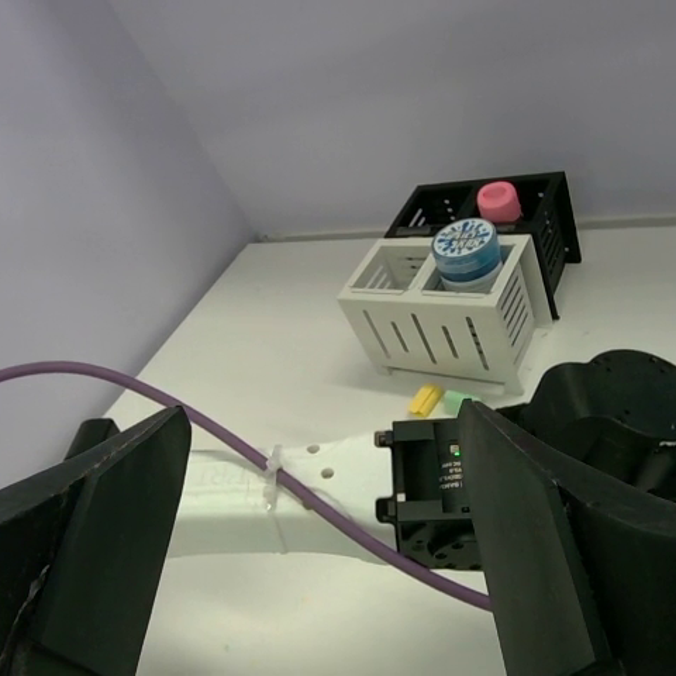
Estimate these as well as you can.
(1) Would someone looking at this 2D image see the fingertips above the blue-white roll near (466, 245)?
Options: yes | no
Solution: no
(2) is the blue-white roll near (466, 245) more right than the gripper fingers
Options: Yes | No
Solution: Yes
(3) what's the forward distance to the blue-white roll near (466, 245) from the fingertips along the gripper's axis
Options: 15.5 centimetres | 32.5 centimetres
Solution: 32.5 centimetres
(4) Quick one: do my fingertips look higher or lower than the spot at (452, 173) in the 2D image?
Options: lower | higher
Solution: lower
